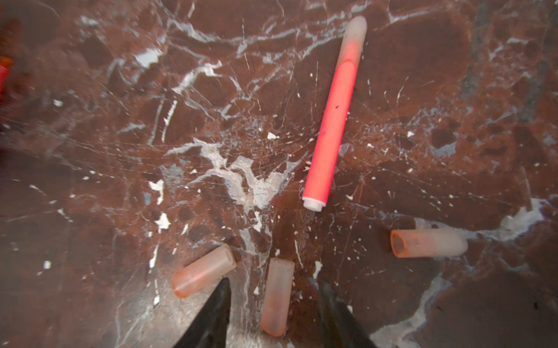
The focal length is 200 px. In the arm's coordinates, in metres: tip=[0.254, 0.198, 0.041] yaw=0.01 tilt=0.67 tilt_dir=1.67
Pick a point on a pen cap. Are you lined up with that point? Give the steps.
Pen cap: at (276, 297)
Spot straight below the gripper: (273, 269)
Offset right in the image ≈ 0.003 m
Offset up in the image ≈ -0.016 m
Image right, in the arm's axes = (cos(yaw), sin(yaw)) = (cos(0.01), sin(0.01)) = (1.000, 0.010)
Image up, in the arm's axes = (-sin(yaw), cos(yaw)) = (-0.010, 1.000)
Move = offset right * image right + offset up * image up = 0.003 * (1.000, 0.010) + (-0.016) * (-0.010, 1.000) = (0.003, -0.016) m
New position = tip + move = (0.254, 0.198) + (0.003, -0.016) = (0.257, 0.182) m
Distance to move = sqrt(0.003^2 + (-0.016)^2) = 0.016 m
Lined up (within 0.02 m)? 0.016 < 0.02, so yes
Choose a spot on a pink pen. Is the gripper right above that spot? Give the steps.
Pink pen: at (332, 121)
Spot straight below the gripper: (273, 269)
Offset right in the image ≈ 0.041 m
Offset up in the image ≈ 0.090 m
Image right, in the arm's axes = (cos(yaw), sin(yaw)) = (cos(0.01), sin(0.01)) = (1.000, 0.010)
Image up, in the arm's axes = (-sin(yaw), cos(yaw)) = (-0.010, 1.000)
Move = offset right * image right + offset up * image up = 0.041 * (1.000, 0.010) + 0.090 * (-0.010, 1.000) = (0.040, 0.090) m
New position = tip + move = (0.254, 0.198) + (0.040, 0.090) = (0.294, 0.288) m
Distance to move = sqrt(0.040^2 + 0.090^2) = 0.098 m
Lined up (within 0.02 m)? 0.098 >= 0.02, so no
